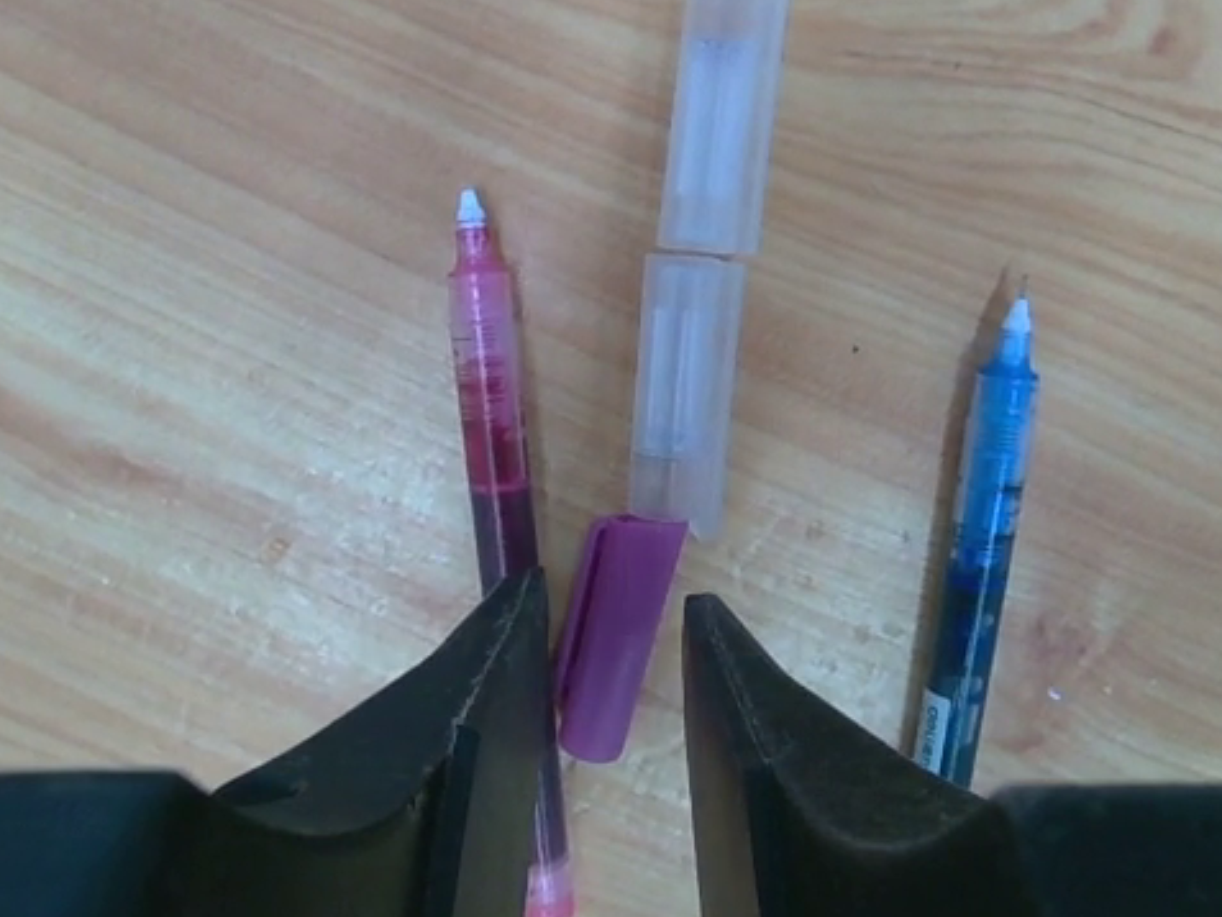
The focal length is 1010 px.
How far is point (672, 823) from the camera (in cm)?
17.3
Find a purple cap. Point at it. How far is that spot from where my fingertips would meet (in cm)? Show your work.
Where the fingertips would meet: at (610, 605), depth: about 14.9 cm
Purple cap: at (631, 554), depth: about 15.8 cm
Ahead = object depth - fingertip depth = 15.8 - 14.9 = 0.9 cm
Right of the fingertips: about 0.3 cm
Down from the fingertips: about -0.7 cm
Distance = sqrt(ahead^2 + right^2 + down^2) = sqrt(0.9^2 + 0.3^2 + (-0.7)^2) = 1.2 cm
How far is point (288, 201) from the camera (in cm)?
15.4
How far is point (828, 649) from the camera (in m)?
0.167
